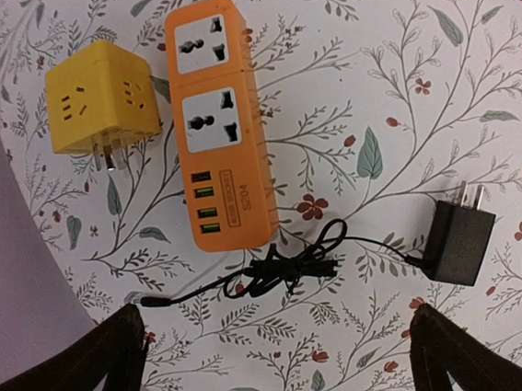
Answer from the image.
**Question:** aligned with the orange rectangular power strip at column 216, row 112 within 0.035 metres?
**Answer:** no

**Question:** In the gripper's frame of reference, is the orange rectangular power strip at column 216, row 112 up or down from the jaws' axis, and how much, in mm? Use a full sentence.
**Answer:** For the arm to point straight at the orange rectangular power strip at column 216, row 112, its up/down shift in the gripper's frame is 39 millimetres up.

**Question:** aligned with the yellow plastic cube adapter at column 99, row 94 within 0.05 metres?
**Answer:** no

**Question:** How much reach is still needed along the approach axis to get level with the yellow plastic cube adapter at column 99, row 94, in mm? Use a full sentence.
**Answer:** For the fingertips to be even with the yellow plastic cube adapter at column 99, row 94, the arm must advance 102 millimetres.

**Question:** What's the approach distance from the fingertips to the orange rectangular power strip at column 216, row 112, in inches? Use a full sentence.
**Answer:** The along-axis distance from the fingertips to the orange rectangular power strip at column 216, row 112 works out to 4.5 inches.

